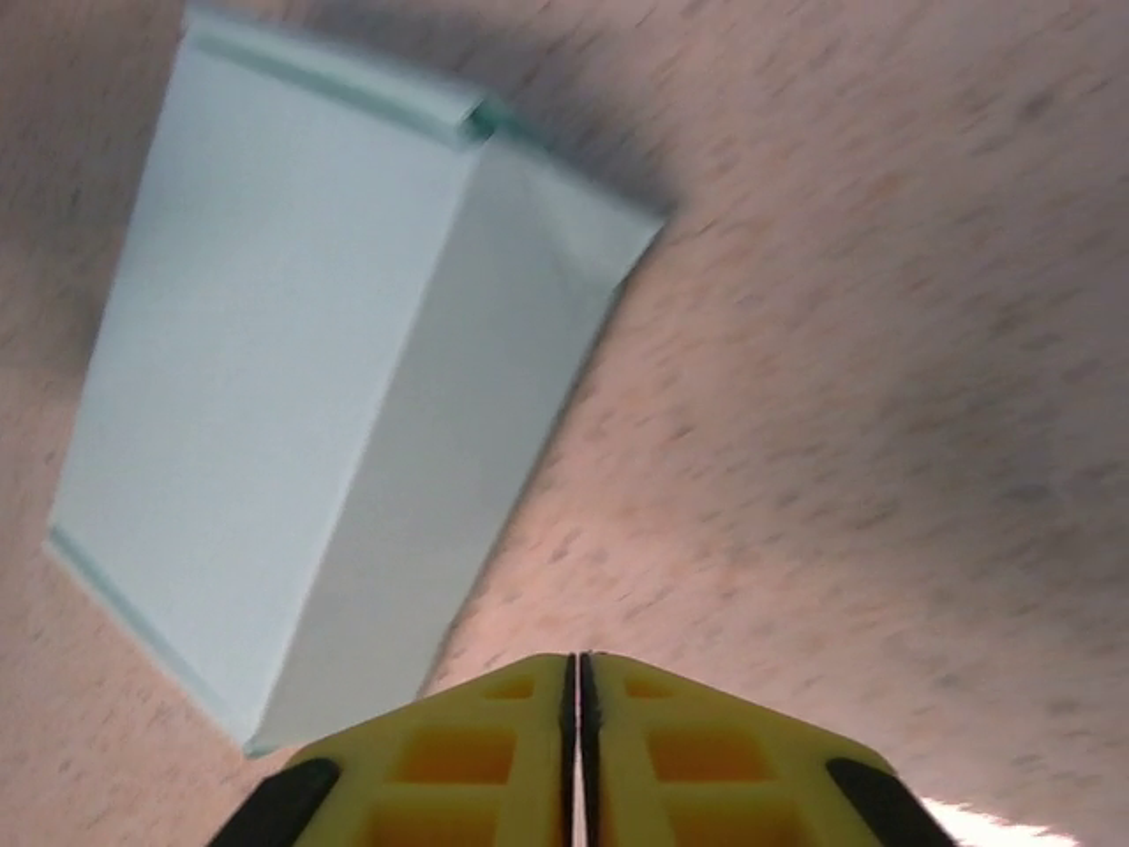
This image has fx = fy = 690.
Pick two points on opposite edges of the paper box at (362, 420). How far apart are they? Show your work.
True span ≈ 12.2 cm
Edge pixels: (113, 291), (515, 500)
Span in pixels = √((515 - 113)² + (500 - 291)²) = 453 px
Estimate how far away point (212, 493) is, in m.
0.164
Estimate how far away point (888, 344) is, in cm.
13.3
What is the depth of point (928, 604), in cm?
12.9
